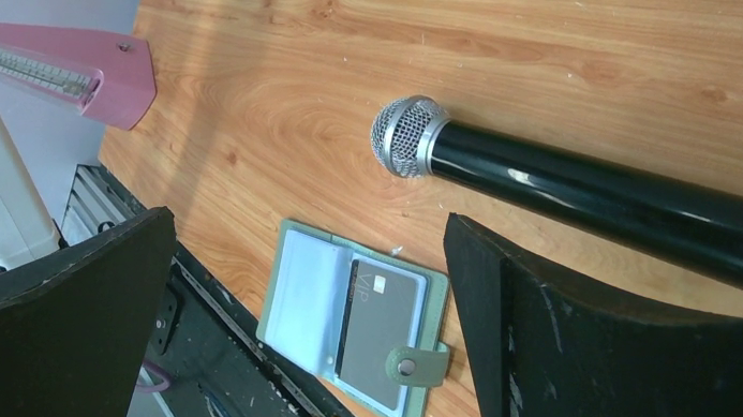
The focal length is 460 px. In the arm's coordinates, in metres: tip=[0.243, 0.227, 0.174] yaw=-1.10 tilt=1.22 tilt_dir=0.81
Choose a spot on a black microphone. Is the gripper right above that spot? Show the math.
Black microphone: at (710, 231)
Going straight down, the gripper lands at: (507, 238)
Gap right in the image ≈ 0.093 m
Gap up in the image ≈ -0.002 m
Image right, in the arm's axes = (cos(yaw), sin(yaw)) = (cos(-1.10), sin(-1.10)) = (0.454, -0.891)
Image up, in the arm's axes = (-sin(yaw), cos(yaw)) = (0.891, 0.454)
Move = gap right × image right + gap up × image up = 0.093 × (0.454, -0.891) + (-0.002) × (0.891, 0.454) = (0.040, -0.084) m
New position = tip + move = (0.243, 0.227) + (0.040, -0.084) = (0.283, 0.143) m
Length of the move = √(0.040² + (-0.084)²) = 0.093 m
Lined up (within 0.02 m)? 0.093 ≥ 0.02, so no
